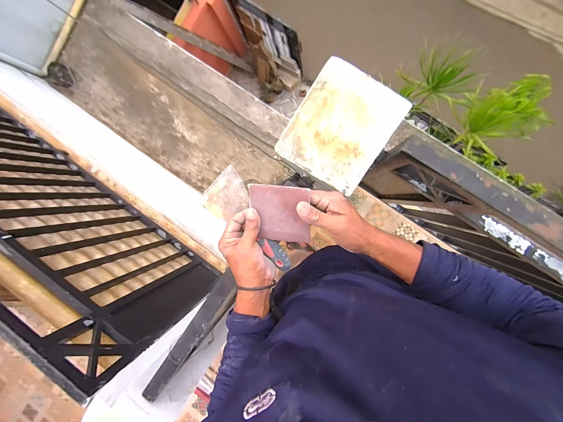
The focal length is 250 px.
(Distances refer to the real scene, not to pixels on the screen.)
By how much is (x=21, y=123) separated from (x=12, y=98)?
286 millimetres

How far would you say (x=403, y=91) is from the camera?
2084 millimetres

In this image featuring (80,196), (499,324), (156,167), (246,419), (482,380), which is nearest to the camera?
(482,380)

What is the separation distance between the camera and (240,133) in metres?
2.291

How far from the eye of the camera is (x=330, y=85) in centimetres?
43.7

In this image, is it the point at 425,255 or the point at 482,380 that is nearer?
the point at 482,380

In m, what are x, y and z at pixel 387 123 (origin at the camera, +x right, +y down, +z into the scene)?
(0.185, -0.154, 0.431)

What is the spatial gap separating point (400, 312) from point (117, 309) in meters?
0.929

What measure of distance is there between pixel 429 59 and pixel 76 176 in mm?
2826

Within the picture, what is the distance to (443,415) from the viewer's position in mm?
167

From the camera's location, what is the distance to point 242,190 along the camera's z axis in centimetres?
42.3

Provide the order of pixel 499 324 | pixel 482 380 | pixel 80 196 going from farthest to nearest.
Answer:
pixel 80 196, pixel 499 324, pixel 482 380

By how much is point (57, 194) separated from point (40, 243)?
426mm

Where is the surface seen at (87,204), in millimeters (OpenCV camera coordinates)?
(-1037, -33, 1317)

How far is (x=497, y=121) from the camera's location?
1.856 meters

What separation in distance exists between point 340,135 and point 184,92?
2.340 metres

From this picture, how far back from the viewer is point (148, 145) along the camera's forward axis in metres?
2.369

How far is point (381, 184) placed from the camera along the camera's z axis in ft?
3.674

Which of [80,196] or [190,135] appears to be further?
[190,135]

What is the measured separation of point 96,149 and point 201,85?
3.422 ft

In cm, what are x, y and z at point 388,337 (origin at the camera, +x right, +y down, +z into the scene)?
(10.5, 12.4, 24.1)

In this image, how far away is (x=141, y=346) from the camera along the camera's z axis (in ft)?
2.560

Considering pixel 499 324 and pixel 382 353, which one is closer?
pixel 382 353
